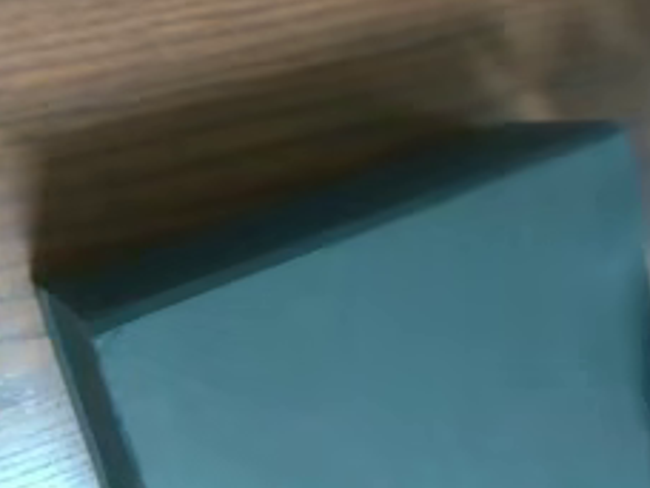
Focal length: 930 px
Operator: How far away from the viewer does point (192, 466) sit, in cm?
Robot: It's roughly 26.9 cm from the lens.
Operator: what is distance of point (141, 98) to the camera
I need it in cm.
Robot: It's roughly 33.6 cm from the lens.
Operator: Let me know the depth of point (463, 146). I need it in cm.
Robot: Roughly 36.9 cm.
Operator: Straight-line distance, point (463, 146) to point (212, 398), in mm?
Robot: approx 156 mm
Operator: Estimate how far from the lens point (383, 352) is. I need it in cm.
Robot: 29.5 cm.
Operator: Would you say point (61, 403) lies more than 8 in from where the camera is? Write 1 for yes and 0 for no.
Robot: 1
